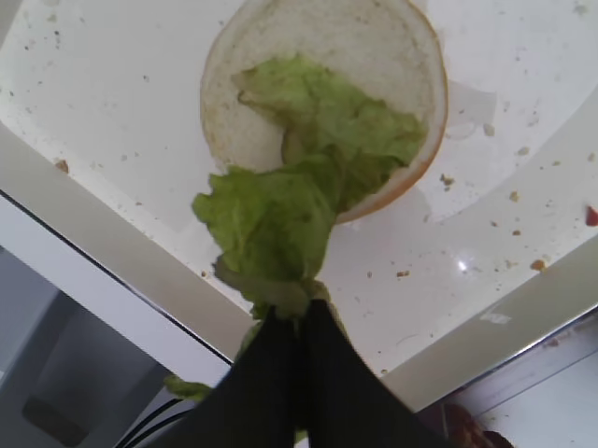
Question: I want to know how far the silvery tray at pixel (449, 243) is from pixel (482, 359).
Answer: Approx. 53 mm

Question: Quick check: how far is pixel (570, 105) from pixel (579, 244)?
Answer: Approx. 59 mm

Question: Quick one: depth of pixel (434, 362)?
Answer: Approx. 218 mm

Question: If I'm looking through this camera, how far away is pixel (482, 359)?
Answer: Approx. 200 mm

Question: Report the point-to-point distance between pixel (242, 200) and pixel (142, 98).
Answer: Approx. 106 mm

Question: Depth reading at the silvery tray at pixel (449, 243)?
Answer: Approx. 199 mm

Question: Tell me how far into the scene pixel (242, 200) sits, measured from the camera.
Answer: Approx. 112 mm

